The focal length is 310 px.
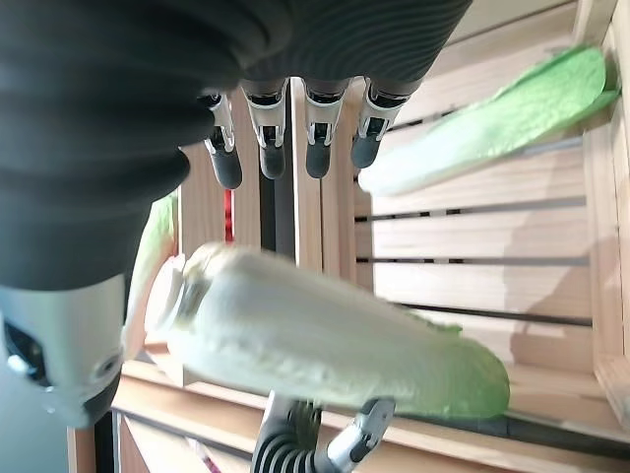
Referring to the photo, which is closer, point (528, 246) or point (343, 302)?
point (343, 302)

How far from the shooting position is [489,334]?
47.5cm

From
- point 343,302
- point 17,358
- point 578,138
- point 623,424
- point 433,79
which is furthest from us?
point 433,79

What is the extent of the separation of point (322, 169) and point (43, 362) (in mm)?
150

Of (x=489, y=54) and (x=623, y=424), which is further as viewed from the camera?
(x=489, y=54)

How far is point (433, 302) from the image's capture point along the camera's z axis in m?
0.521

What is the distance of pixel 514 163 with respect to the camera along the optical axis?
0.453 meters

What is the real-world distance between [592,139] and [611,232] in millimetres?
119

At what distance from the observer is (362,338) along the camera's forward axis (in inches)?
7.93

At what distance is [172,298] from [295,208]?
37.1 cm

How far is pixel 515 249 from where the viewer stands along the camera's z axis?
45.5 centimetres

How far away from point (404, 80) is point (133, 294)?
55.6 centimetres

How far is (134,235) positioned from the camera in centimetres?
6.4

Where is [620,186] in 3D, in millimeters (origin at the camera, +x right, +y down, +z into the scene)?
(339, -66, 326)

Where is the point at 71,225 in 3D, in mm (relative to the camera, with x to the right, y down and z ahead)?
(-38, -4, 53)

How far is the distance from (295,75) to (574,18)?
500 mm

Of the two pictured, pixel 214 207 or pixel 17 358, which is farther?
pixel 214 207

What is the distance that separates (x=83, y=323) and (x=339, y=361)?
0.156 meters

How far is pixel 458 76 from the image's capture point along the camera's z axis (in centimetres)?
48.5

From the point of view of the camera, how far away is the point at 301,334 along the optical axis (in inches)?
7.21

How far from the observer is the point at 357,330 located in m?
0.201

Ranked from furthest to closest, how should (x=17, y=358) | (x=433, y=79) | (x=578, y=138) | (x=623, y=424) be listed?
(x=433, y=79), (x=578, y=138), (x=623, y=424), (x=17, y=358)

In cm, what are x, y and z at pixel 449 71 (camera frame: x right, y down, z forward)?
(23.4, -27.6, 48.6)
